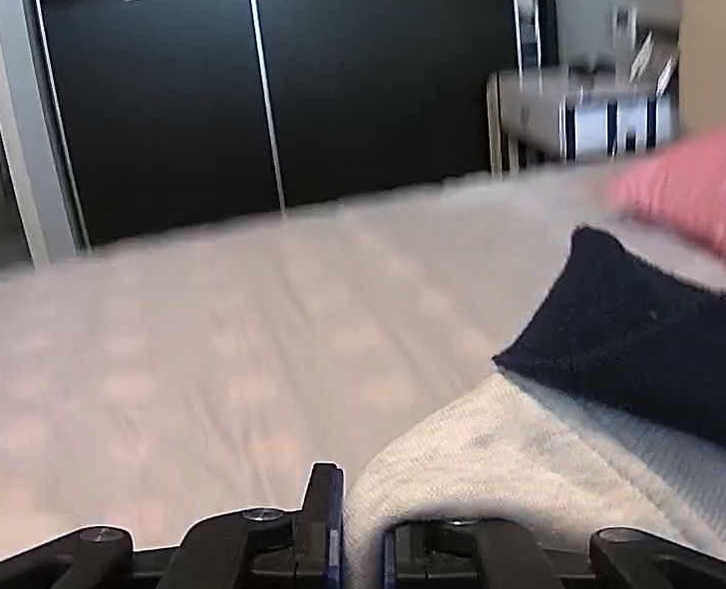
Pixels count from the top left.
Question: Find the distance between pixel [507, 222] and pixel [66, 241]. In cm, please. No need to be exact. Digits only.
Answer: 148

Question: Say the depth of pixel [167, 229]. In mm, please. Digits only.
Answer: 2368

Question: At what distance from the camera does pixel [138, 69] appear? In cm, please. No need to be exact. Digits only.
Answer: 216

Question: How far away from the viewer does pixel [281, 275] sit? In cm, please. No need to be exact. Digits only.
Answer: 131

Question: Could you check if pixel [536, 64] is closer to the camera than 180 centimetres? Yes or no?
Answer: no

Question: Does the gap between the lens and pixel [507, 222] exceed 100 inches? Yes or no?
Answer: no

